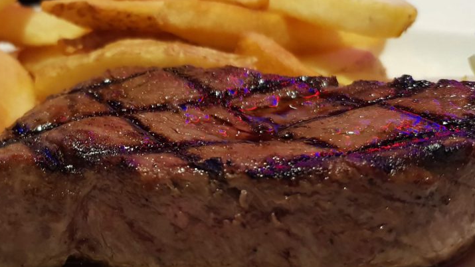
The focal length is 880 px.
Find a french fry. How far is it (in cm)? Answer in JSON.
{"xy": [173, 18], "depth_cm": 28.1}
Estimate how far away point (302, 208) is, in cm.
21.3
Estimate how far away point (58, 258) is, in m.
0.233
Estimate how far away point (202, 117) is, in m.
0.236
